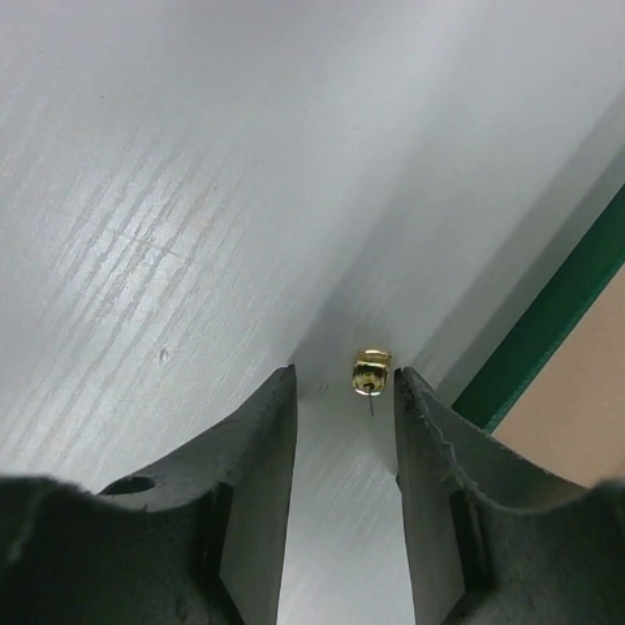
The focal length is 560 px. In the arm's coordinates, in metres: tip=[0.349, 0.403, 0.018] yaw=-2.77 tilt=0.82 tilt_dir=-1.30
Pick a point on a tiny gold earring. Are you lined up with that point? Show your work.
Tiny gold earring: at (374, 358)
Going straight down, the gripper lands at: (342, 374)
Error right in the image ≈ 0.009 m
Error up in the image ≈ 0.005 m
Image right, in the arm's axes = (cos(yaw), sin(yaw)) = (cos(-2.77), sin(-2.77)) = (-0.932, -0.363)
Image up, in the arm's axes = (-sin(yaw), cos(yaw)) = (0.363, -0.932)
Move = error right · image right + error up · image up = 0.009 · (-0.932, -0.363) + 0.005 · (0.363, -0.932) = (-0.007, -0.008) m
Goal = tip + move = (0.349, 0.403) + (-0.007, -0.008) = (0.342, 0.395) m
Length of the move = √((-0.007)² + (-0.008)²) = 0.011 m
Lined up (within 0.02 m)? 0.011 < 0.02, so yes
